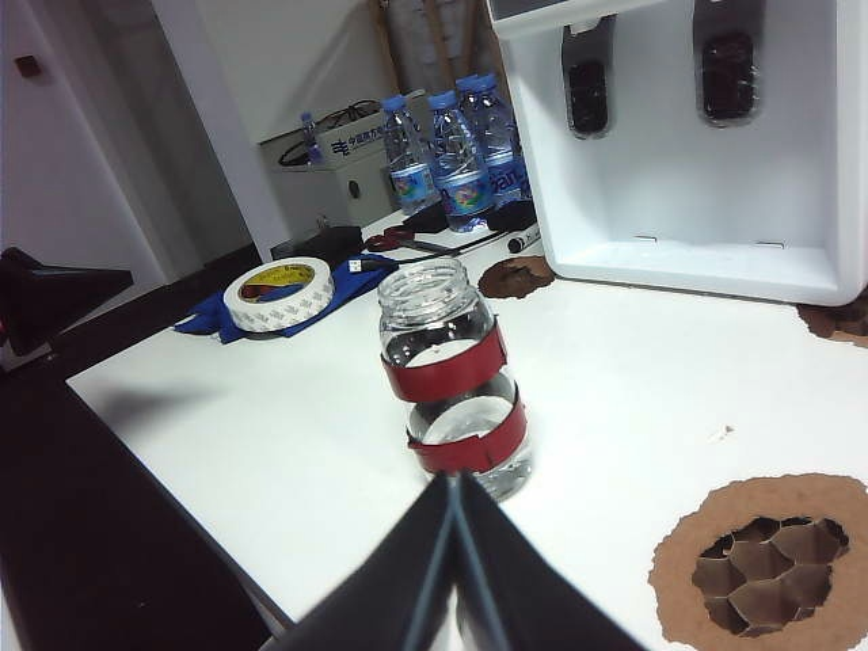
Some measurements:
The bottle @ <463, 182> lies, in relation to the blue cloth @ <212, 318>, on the right side of it in the image.
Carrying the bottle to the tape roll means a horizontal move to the left in the frame.
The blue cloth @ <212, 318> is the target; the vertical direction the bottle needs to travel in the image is down.
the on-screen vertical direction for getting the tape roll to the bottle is up
